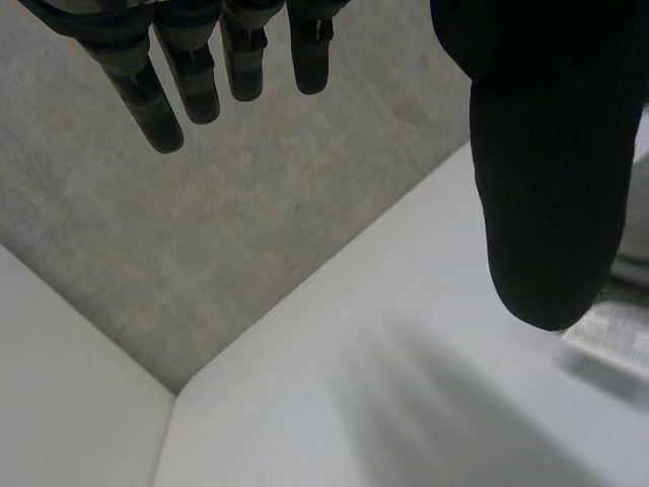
Point column 429, row 256 nearer to the lens than point column 592, row 413?
No
In terms of distance from the camera, by what margin does point column 75, row 338 exceed point column 411, row 326? Use meters.
0.175 m
Does point column 198, row 274 lie farther from the camera than point column 78, row 469?
Yes
For this image, determine the depth of point column 160, row 53. Use meters.
0.556 m
Estimate the distance that separates point column 592, row 413 and point column 198, row 274. Use meters.
0.550 m
Distance, point column 78, row 469 to point column 75, row 338? Use meters.
0.193 m
